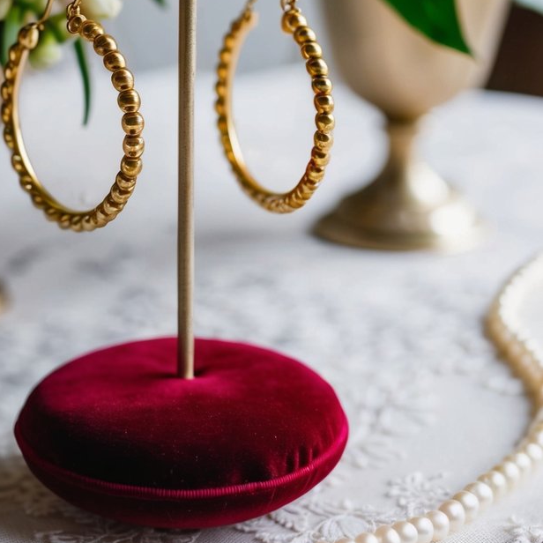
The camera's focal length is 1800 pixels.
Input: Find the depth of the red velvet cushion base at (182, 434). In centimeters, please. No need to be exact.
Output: 37 centimeters.
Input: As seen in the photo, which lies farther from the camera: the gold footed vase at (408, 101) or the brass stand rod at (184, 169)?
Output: The gold footed vase.
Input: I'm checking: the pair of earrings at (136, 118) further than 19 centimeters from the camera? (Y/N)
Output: Y.
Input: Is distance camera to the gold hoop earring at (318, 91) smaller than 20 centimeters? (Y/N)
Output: N.
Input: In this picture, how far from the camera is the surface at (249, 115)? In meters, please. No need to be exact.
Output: 0.66 meters.
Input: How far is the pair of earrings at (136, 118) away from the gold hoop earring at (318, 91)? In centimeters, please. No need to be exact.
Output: 4 centimeters.
